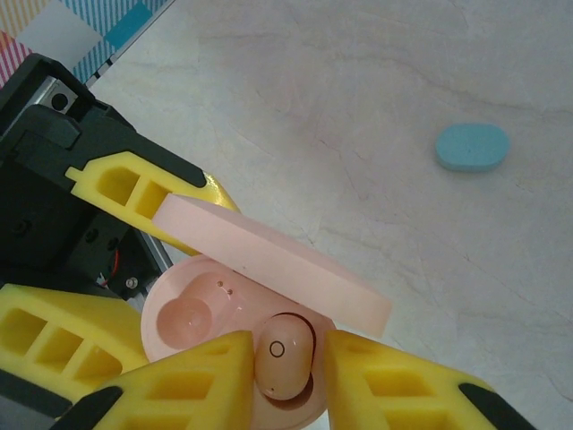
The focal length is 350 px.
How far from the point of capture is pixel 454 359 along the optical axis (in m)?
0.304

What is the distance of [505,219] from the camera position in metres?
0.314

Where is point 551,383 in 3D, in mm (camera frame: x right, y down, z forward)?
(214, 134, 279)

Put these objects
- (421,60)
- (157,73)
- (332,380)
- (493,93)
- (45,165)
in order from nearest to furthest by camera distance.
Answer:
(332,380)
(45,165)
(493,93)
(421,60)
(157,73)

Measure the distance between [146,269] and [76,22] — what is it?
0.415 metres

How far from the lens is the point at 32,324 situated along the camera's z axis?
99 millimetres

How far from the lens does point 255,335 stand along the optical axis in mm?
96

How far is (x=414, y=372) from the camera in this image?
0.068 meters

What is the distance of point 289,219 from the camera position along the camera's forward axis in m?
0.386

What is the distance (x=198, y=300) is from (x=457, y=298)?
0.929 feet

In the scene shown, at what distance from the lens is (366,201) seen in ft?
1.184

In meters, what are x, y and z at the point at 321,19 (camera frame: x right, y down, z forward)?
(0.048, -0.240, 0.427)

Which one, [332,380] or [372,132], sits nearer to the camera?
[332,380]

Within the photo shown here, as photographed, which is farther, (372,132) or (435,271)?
(372,132)

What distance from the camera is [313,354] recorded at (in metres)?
0.094

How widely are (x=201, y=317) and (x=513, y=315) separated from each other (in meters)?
0.299

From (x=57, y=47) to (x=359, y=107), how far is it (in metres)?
0.497
